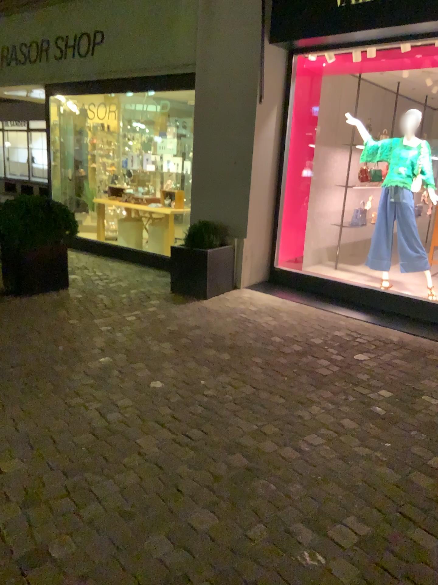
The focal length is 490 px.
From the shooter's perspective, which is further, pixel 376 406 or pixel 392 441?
pixel 376 406

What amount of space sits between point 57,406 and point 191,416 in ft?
2.55

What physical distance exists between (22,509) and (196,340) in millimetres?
2059

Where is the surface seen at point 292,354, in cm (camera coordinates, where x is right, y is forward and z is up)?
(56, 370, -52)

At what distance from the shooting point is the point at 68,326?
13.3ft

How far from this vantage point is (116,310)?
4.49 m

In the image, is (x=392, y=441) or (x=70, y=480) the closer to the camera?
(x=70, y=480)

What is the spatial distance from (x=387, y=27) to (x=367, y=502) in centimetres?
381

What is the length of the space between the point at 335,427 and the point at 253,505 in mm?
817

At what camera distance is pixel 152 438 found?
8.27 ft

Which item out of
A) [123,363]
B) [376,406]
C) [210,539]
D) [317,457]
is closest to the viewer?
[210,539]

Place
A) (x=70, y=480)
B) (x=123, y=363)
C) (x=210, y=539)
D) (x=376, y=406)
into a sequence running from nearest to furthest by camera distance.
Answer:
(x=210, y=539) < (x=70, y=480) < (x=376, y=406) < (x=123, y=363)

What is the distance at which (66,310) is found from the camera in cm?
445

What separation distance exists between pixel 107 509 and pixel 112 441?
51 centimetres

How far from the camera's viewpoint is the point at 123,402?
9.43 ft

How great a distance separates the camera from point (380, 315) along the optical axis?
477 cm

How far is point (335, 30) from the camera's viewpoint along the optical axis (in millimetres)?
4371

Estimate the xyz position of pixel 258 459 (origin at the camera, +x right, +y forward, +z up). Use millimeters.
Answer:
(193, 2371, -842)

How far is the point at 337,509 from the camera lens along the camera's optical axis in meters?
2.05

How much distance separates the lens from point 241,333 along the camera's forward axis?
4.09m

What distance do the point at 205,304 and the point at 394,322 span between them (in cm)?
183

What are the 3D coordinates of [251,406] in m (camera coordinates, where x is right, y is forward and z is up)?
(0.19, 2.88, -0.71)
